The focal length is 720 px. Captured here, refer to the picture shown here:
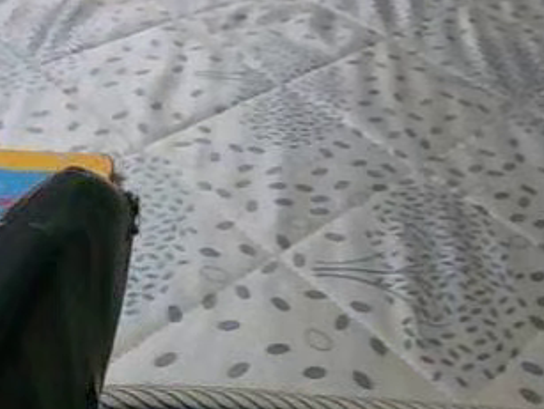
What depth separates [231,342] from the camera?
0.284 meters

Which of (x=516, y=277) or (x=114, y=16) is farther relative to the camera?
(x=114, y=16)

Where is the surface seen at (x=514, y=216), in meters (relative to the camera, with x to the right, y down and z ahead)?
(0.121, 0.006, 0.350)

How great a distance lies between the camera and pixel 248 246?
0.323m

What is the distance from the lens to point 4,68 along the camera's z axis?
418 millimetres

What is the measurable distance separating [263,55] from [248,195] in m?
0.136

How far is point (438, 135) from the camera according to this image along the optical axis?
398 millimetres

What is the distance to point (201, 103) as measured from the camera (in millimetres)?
406

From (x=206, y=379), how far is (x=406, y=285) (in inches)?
3.78

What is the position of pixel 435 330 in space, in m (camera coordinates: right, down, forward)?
(0.068, 0.052, 0.294)

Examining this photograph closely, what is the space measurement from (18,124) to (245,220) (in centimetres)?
13.6

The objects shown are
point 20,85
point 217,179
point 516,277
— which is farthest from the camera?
point 20,85

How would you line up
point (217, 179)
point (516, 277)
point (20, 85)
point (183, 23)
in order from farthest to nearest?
point (183, 23) > point (20, 85) > point (217, 179) > point (516, 277)

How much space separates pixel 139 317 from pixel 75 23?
0.248m

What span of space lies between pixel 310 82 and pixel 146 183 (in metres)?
0.132

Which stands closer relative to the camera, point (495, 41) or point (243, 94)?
point (243, 94)

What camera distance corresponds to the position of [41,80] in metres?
0.411

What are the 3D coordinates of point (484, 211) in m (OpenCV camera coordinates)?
(0.106, 0.003, 0.351)

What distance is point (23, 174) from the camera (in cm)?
34.0

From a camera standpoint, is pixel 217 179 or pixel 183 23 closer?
pixel 217 179

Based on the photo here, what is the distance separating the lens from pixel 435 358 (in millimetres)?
284

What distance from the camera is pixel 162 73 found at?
42.6 cm

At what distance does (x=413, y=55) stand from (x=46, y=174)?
249 mm
